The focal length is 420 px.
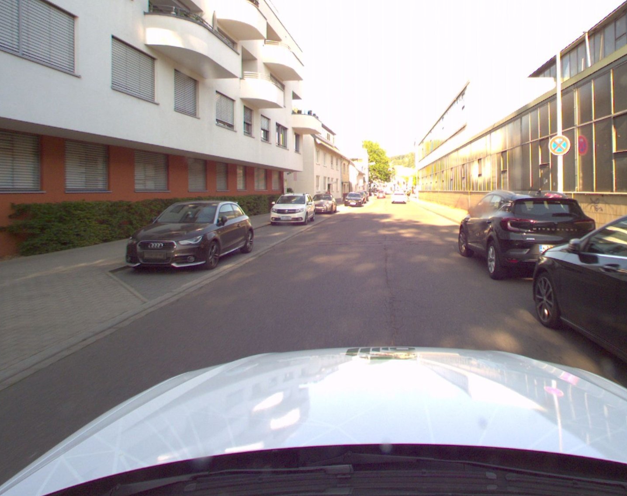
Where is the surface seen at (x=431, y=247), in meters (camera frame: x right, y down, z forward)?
(3.24, -0.02, 11.31)

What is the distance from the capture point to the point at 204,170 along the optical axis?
72.4 ft

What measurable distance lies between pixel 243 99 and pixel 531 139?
47.1ft

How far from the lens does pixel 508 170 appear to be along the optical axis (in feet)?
59.3

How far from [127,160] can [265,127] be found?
11.5 meters

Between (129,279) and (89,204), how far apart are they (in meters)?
5.64

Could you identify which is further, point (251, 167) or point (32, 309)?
point (251, 167)

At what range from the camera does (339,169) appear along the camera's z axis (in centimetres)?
5555

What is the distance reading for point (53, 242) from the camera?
12239mm

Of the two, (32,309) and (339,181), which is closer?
(32,309)

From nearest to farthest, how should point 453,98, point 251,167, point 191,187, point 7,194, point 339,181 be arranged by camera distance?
point 7,194, point 191,187, point 251,167, point 453,98, point 339,181

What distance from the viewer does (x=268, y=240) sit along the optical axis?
14795mm

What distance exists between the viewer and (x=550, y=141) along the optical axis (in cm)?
1158

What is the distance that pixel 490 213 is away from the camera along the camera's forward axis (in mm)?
7717

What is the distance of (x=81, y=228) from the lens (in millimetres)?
13065

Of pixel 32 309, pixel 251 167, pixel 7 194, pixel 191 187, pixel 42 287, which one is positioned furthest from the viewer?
pixel 251 167

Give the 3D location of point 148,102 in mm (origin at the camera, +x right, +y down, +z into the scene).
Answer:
(-5366, -4802, 14429)

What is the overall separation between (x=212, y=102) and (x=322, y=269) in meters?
13.1

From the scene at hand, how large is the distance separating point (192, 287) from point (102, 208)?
7520mm

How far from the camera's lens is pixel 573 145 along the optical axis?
11.5 metres

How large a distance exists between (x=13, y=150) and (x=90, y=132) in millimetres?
1801

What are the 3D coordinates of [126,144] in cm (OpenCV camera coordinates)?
(-598, -341, 1454)

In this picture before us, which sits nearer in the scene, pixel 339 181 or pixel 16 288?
pixel 16 288
